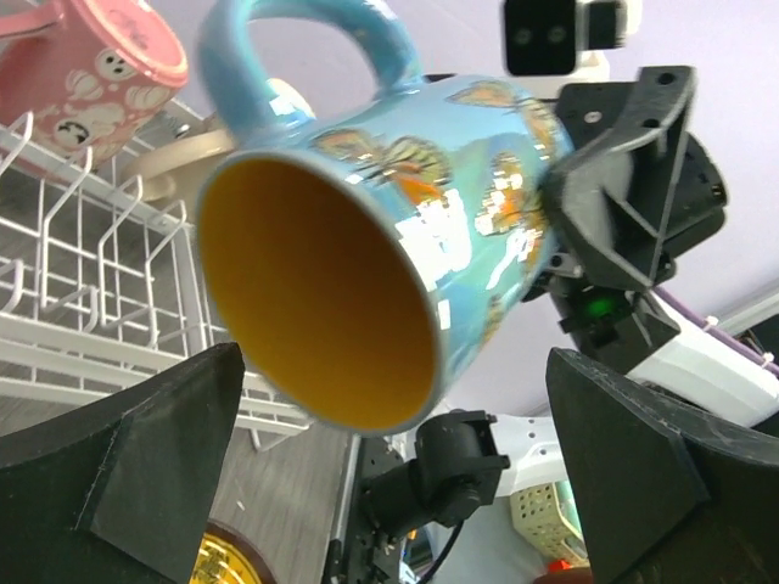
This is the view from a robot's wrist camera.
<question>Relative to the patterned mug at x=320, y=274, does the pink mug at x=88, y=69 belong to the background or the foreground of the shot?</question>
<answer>The background</answer>
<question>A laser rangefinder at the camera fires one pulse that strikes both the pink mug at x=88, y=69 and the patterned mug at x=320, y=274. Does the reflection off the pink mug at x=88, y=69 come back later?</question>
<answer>Yes</answer>
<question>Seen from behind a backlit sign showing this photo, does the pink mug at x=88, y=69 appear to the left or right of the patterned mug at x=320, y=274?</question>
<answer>Right</answer>
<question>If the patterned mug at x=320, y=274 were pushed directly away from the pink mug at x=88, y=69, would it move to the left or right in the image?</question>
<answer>Right</answer>
